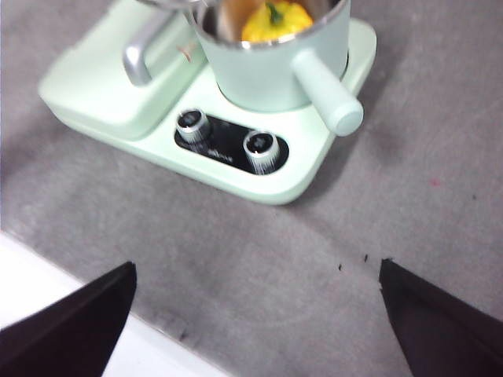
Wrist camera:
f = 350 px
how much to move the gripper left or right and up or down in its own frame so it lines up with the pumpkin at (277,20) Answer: Shift 1.9 cm right and 9.9 cm up.
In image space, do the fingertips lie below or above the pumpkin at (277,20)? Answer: In the picture, the fingertips are below the pumpkin at (277,20).
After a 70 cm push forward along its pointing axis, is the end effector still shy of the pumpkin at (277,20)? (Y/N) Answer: N
